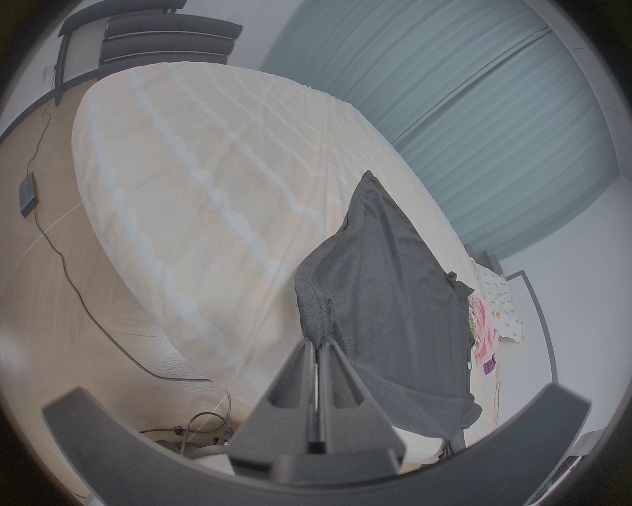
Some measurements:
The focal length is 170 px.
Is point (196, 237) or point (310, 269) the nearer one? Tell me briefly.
Point (196, 237), by the look of it.
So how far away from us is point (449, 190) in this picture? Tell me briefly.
I'd estimate 48.9 inches.
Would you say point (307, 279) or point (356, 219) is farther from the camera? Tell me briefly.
It would be point (356, 219).
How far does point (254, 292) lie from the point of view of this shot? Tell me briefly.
Depth: 5.0 inches.
